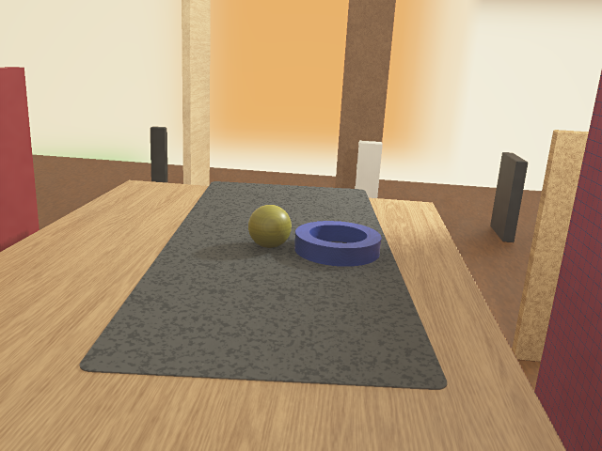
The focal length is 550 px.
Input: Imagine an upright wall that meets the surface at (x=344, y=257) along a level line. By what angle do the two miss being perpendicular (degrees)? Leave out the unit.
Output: 90
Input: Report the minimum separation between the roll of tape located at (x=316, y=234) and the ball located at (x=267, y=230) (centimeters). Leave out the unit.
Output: 0.6
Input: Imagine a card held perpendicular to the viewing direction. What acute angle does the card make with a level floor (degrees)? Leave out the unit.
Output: 73
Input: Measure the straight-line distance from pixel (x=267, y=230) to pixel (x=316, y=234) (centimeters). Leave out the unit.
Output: 8.5
